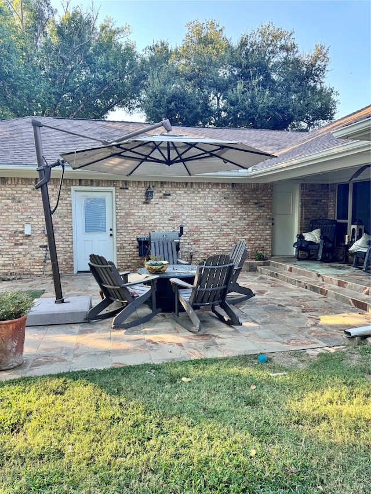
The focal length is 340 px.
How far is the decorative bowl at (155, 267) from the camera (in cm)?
492.2
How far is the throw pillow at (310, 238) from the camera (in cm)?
828.1
